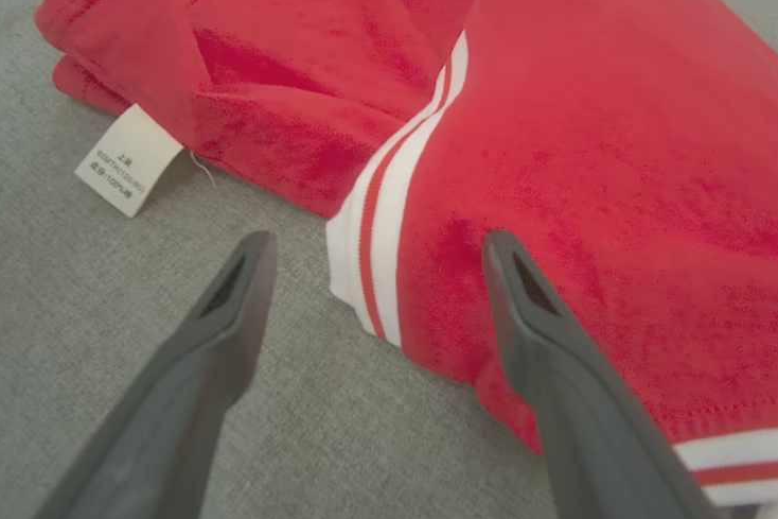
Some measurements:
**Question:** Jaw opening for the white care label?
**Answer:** Something like 0.031 meters.

